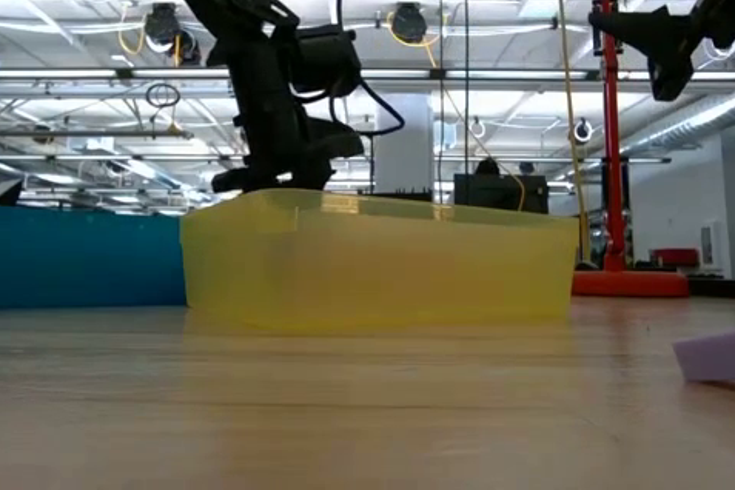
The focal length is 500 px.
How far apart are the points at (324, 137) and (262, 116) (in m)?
0.085
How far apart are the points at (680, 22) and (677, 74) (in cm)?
4.3
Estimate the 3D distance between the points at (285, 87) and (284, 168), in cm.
8.2
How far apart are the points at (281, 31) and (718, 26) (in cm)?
38.1
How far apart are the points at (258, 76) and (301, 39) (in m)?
0.066
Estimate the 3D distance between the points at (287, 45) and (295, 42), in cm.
0.9
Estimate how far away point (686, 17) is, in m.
0.432
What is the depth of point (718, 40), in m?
0.398
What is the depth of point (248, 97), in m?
0.496
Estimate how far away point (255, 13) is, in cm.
48.5
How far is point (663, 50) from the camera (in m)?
0.416
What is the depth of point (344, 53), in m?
0.524
